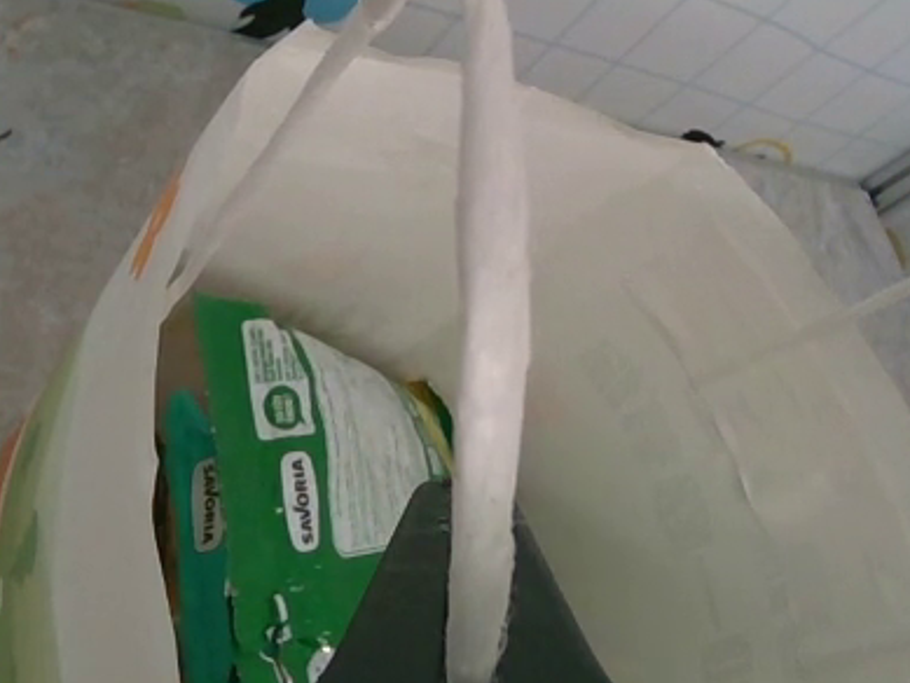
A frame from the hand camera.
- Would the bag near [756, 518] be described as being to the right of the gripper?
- Yes
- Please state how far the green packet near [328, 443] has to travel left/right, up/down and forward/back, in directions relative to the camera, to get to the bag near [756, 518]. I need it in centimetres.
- Right by 11.3 centimetres; down by 2.8 centimetres; forward by 2.8 centimetres
